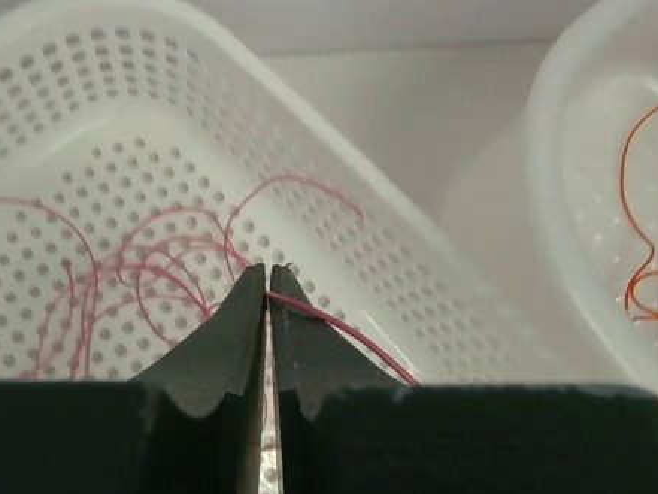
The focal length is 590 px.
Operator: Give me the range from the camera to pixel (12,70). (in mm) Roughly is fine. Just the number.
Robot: 253
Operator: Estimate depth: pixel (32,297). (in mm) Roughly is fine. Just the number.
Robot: 296
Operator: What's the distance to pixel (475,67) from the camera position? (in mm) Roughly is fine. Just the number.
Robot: 385
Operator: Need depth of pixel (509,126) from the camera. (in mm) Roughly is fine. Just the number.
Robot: 381
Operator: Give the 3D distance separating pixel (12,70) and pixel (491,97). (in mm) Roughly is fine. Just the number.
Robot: 282
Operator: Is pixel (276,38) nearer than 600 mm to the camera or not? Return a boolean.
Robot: True
